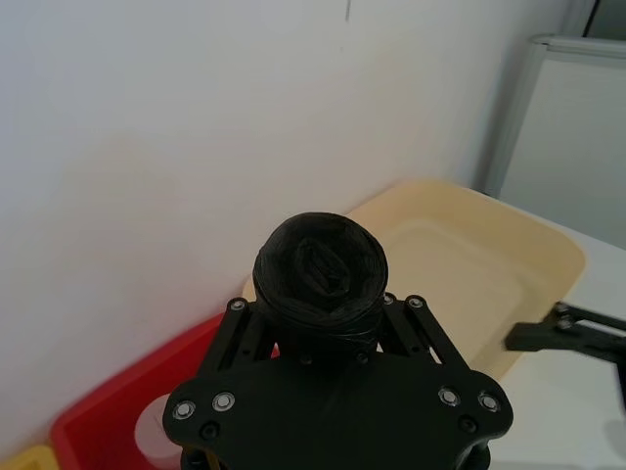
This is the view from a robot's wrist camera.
[INFO] depth excess of pixel 368,200 over pixel 60,256: 27 cm
[INFO] which nearer pixel 245,423 or pixel 249,339: pixel 245,423
[INFO] pixel 368,406 depth (from camera): 10 cm
[INFO] pixel 18,364 depth: 27 cm
